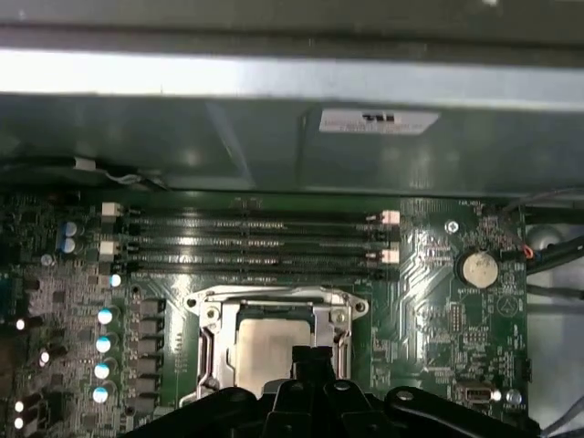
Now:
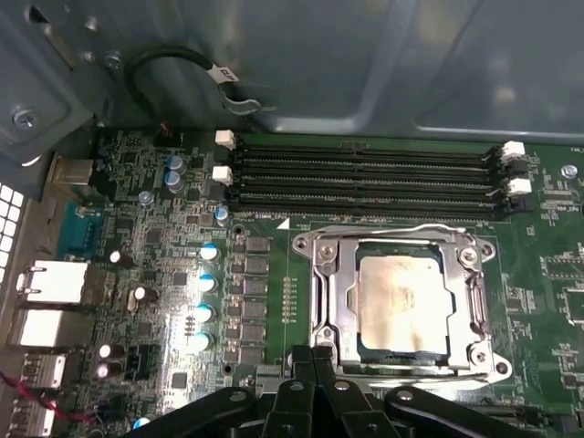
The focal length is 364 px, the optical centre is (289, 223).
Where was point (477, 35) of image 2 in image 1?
[317, 158]
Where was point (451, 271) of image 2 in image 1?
[321, 332]
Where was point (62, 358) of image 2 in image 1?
out of view
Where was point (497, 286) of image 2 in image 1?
[367, 339]
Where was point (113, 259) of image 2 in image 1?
[20, 327]
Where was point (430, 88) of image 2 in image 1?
[297, 174]
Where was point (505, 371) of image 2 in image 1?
hidden
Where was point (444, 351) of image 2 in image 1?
hidden
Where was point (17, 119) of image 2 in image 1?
out of view
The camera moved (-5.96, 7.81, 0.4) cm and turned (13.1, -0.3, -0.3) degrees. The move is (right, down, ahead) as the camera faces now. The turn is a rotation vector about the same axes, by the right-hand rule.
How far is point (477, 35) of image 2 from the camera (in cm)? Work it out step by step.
In image 1: (317, 158)
Lens distortion: small
Corrected for the turn = (317, 158) rotated by (-13.1, 0.3, 0.3) degrees = (319, 242)
Parallax in y = 242 - 35 = 207 px
Pixels from centre = 242 - 223 = 19 px
Depth = (focal length * move down - pixels from centre * move ahead) / parallax = (364 * 7.81 - 19 * 0.4) / 207 = (2842.84 - 7.6) / 207 = 2835.24 / 207 = 13.7 cm
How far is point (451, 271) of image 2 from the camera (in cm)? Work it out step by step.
In image 1: (321, 332)
Lens distortion: small
Corrected for the turn = (321, 332) rotated by (-13.1, 0.3, 0.3) degrees = (325, 431)
Parallax in y = 431 - 271 = 160 px
Pixels from centre = 431 - 223 = 208 px
Depth = (focal length * move down - pixels from centre * move ahead) / parallax = (364 * 7.81 - 208 * 0.4) / 160 = (2842.84 - 83.2) / 160 = 2759.64 / 160 = 17.2 cm
